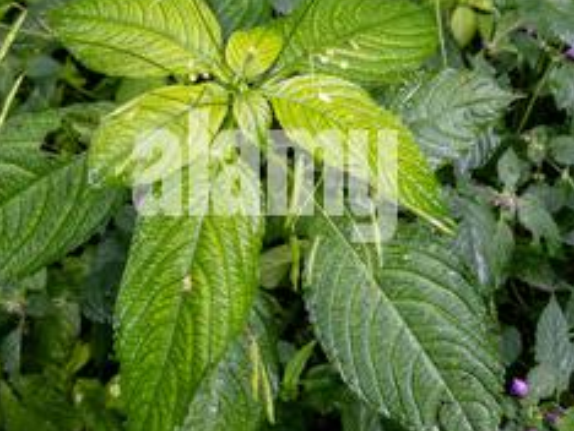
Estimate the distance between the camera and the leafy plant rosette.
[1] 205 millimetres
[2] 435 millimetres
2
